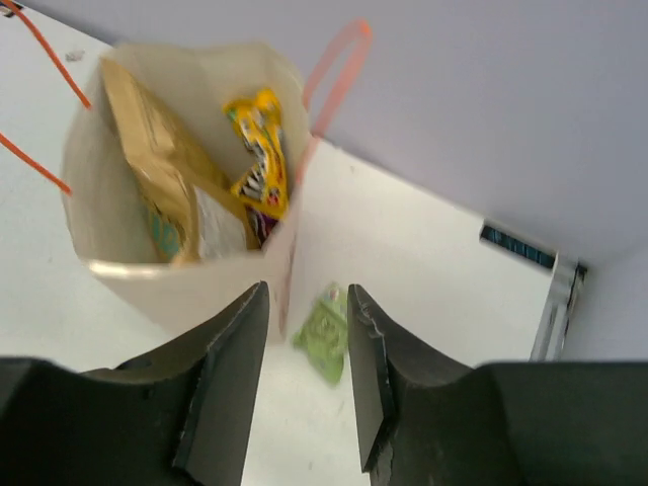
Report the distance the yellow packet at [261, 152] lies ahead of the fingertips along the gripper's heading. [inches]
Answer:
8.9
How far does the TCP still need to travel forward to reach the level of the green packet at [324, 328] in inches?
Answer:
5.8
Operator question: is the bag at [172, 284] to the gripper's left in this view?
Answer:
yes
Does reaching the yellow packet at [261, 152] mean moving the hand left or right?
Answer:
left
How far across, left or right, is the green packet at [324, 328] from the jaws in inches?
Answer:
right by 0.2
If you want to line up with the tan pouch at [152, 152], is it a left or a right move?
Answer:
left
